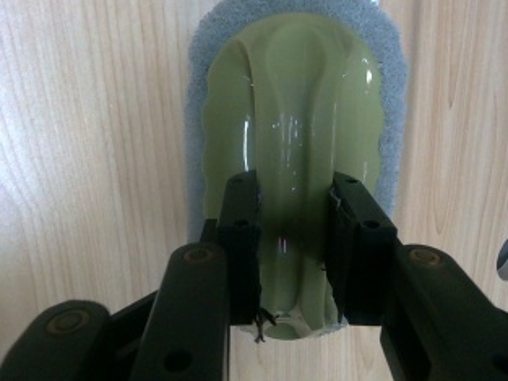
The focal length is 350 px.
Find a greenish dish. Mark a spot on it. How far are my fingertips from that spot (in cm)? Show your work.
Where the fingertips would meet: pixel (283, 206), depth ≈ 11.2 cm
Greenish dish: pixel (292, 115), depth ≈ 8.9 cm
Forward = object depth - fingertip depth = 8.9 - 11.2 = -2.3 cm
Right of the fingertips ≈ 0.1 cm
Down from the fingertips ≈ -2.4 cm
Straight-line distance = sqrt(forward^2 + right^2 + down^2) = sqrt((-2.3)^2 + 0.1^2 + (-2.4)^2) = 3.3 cm
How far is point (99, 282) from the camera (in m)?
0.183
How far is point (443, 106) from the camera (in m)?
0.251
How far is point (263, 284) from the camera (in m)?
0.097
